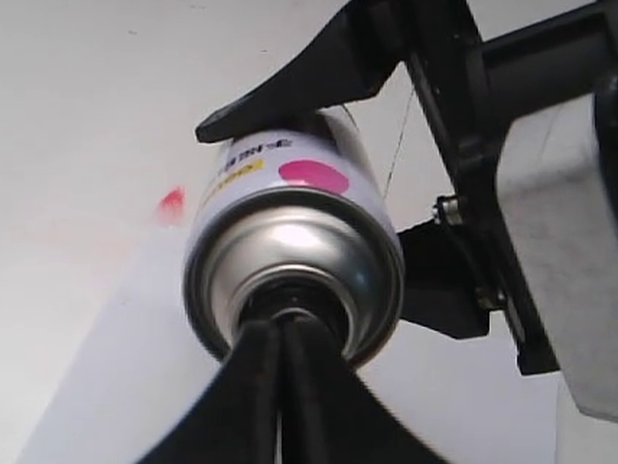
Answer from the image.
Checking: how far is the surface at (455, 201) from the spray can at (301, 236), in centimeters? Approximately 6.7 cm.
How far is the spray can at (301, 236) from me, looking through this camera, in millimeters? Roughly 157 mm from the viewpoint.
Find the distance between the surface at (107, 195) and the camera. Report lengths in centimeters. Estimated at 41.3 cm.
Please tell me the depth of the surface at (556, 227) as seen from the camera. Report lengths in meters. Looks like 0.143 m.
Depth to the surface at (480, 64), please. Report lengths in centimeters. The surface at (480, 64) sits about 19.2 cm away.
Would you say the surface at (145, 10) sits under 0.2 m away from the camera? No
